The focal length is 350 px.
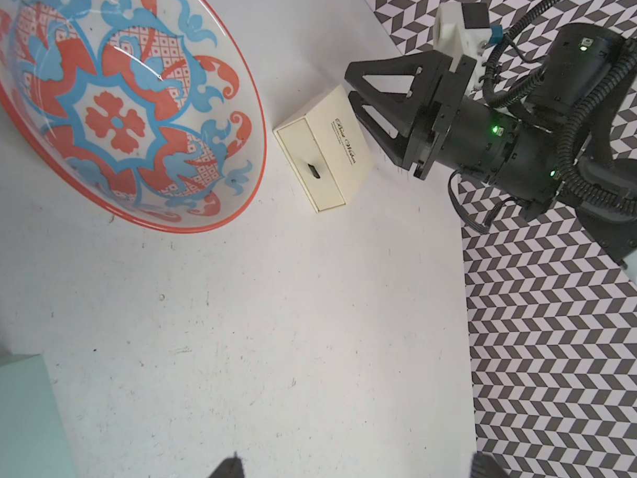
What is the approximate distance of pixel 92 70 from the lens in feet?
0.61

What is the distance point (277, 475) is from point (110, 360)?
154 mm

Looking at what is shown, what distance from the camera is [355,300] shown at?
0.39 metres

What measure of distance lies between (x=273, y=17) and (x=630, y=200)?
0.34 metres

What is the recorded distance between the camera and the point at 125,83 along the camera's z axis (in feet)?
0.65

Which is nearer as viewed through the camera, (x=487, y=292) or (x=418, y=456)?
(x=418, y=456)

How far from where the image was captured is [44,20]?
0.16 meters

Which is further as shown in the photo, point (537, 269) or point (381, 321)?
point (537, 269)

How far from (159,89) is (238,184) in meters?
0.07

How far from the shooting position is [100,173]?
179 millimetres

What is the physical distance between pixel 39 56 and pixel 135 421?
0.561 ft

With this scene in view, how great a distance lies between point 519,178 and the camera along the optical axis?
30.5cm

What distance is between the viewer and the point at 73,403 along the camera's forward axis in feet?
0.55

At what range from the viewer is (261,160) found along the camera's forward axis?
21.0 centimetres

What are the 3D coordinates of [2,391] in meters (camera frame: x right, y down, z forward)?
(-0.112, 0.051, 0.126)

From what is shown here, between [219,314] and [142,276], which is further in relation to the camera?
[219,314]

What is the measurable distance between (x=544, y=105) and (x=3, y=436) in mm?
378

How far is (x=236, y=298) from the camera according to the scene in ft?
0.85

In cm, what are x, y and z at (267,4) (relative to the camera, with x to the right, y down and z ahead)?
(-4.7, -20.6, 34.8)

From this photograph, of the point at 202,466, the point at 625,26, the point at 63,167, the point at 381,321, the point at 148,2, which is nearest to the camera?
the point at 63,167

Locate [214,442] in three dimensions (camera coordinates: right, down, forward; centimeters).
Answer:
(-6.7, 12.4, 22.5)

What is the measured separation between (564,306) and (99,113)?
0.76m

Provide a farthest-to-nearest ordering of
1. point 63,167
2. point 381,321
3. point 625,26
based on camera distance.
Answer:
point 625,26 → point 381,321 → point 63,167
